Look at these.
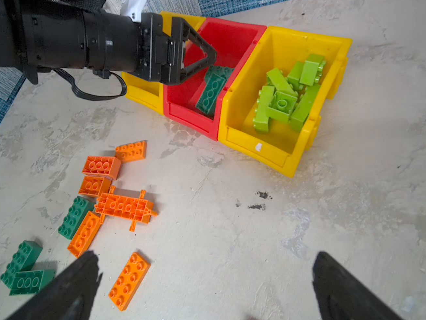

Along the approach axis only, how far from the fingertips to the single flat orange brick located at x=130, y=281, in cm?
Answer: Approx. 13.5 centimeters.
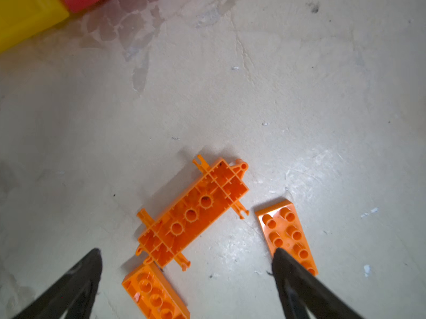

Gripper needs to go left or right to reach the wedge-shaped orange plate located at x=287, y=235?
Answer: Confirmed: right.
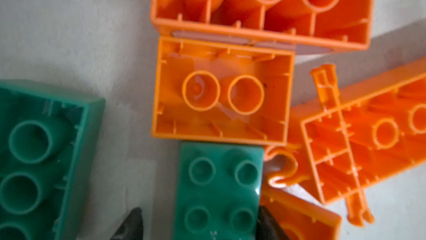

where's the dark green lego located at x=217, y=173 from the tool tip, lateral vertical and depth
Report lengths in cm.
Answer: Should be 0.8 centimeters right, 2.6 centimeters up and 0.2 centimeters back.
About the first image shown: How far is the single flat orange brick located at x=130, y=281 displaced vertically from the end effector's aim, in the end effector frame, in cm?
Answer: I'd say 21.4 centimeters down.
